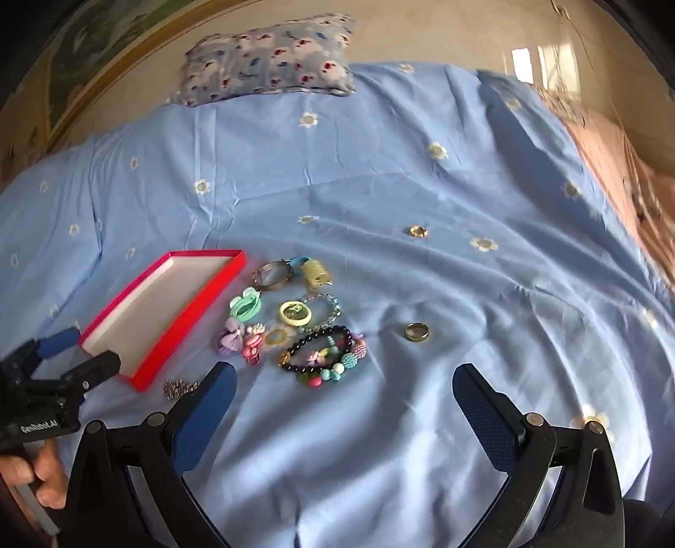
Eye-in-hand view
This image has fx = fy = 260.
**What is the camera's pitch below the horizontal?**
About 32°

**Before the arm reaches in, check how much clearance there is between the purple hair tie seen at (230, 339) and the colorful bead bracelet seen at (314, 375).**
About 58 millimeters

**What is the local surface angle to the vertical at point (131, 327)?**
About 88°

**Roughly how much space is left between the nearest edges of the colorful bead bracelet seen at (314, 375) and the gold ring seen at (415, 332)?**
About 50 millimeters

